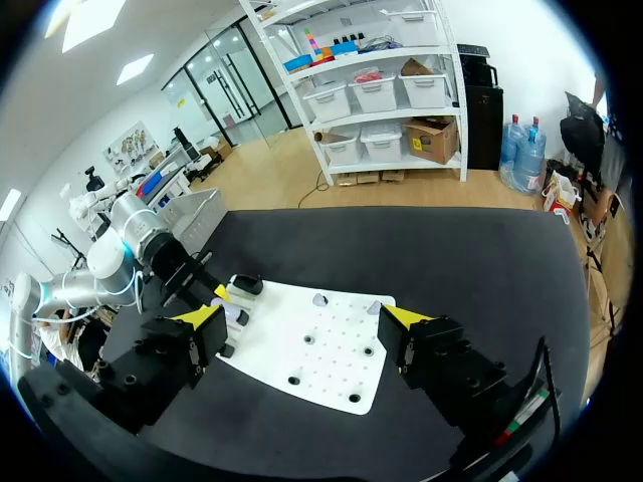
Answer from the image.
point (314, 115) to point (418, 147) dist (cm): 81
far object point (306, 153) vs point (418, 147): point (306, 153)
more remote of point (244, 84) and point (314, 115): point (244, 84)
nearest pick (point (342, 131), point (399, 128)): point (399, 128)
depth of point (175, 92) (cm): 322
